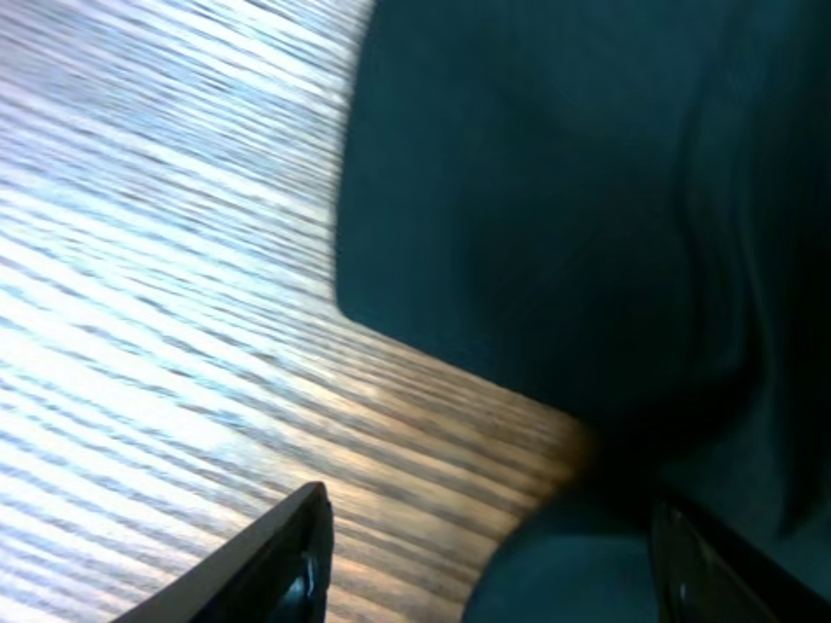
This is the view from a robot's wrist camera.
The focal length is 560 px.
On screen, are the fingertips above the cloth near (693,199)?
no
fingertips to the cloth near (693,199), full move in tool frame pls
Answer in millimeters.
39 mm right, then 44 mm up, then 36 mm forward
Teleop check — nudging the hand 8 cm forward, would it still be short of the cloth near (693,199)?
no
